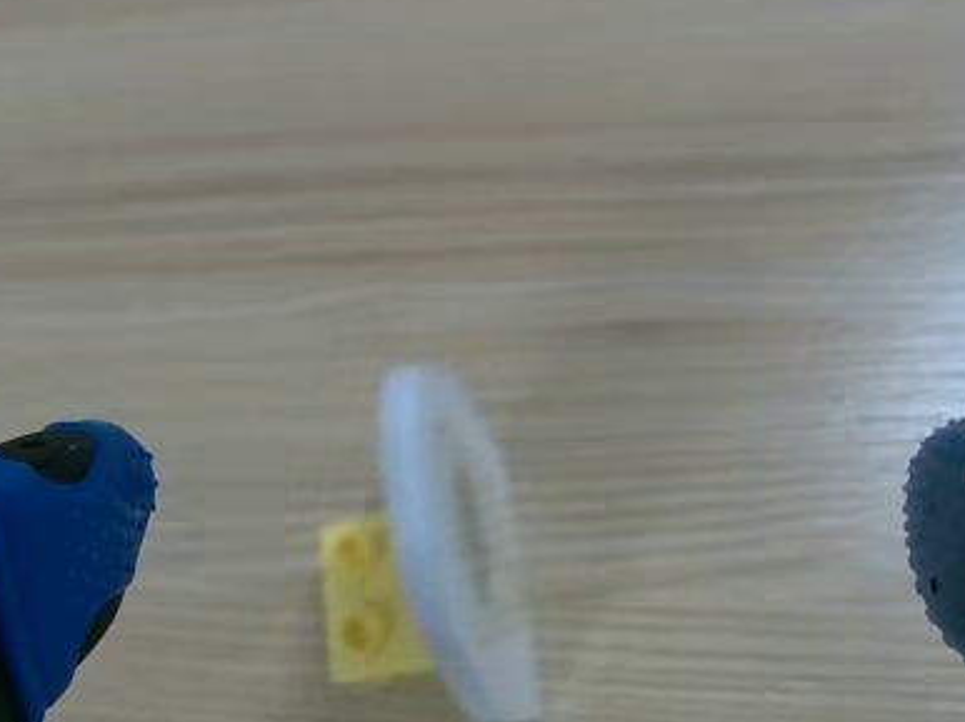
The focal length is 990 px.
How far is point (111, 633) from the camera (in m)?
0.24
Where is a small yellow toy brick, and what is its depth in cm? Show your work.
Position in the image: (376, 638)
Edges: (360, 521), (382, 680)
Span in the image = sqrt((382 - 360)^2 + (680 - 521)^2) = 161 px
Physical span: about 3.7 cm
Depth = focal length * physical span / span in the image = 990 * 3.7 / 161 = 22.8 cm
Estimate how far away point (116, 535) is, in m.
0.10
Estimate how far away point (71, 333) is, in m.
0.27
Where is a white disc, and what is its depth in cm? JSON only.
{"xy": [448, 488], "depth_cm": 23.1}
